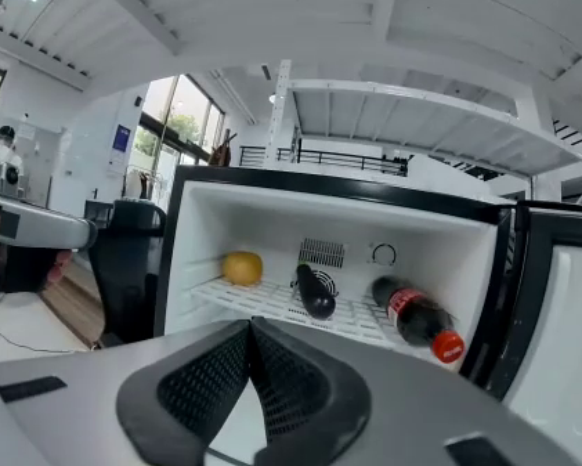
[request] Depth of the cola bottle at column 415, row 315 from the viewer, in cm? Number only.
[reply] 23.0
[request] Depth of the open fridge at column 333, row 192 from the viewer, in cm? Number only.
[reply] 21.7
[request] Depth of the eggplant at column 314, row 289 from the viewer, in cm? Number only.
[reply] 29.7
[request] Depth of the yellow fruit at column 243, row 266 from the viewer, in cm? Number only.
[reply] 33.7
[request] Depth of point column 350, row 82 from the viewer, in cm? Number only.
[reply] 79.2
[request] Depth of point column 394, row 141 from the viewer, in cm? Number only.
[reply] 129.3
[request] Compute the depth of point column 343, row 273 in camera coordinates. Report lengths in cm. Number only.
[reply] 41.4
